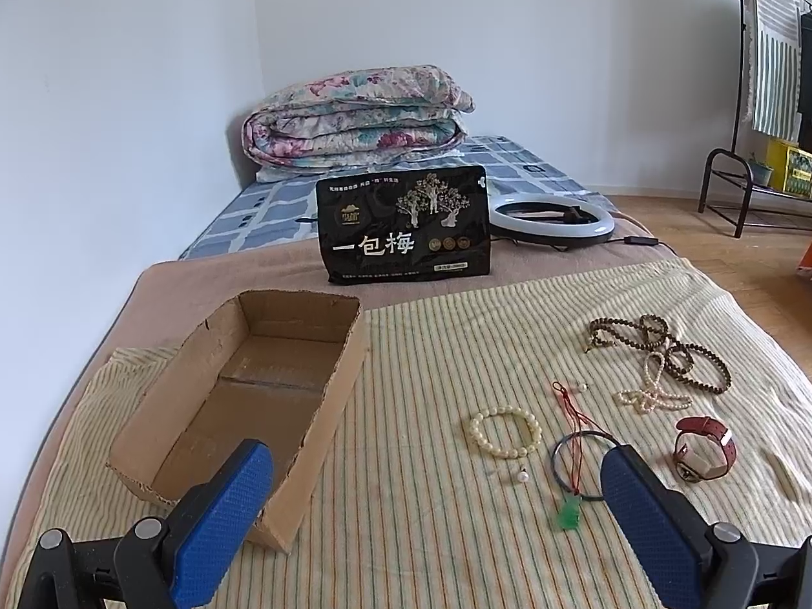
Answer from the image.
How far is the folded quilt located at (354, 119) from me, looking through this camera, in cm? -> ~110.9 centimeters.
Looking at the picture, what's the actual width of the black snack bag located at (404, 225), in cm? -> ~15.3 centimeters.
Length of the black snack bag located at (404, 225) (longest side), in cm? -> ~23.5 centimeters.
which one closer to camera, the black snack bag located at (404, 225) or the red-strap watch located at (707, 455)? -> The red-strap watch.
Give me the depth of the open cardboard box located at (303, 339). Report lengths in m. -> ~0.445 meters.
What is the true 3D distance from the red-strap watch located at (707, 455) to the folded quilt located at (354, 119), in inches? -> ~48.7 inches.
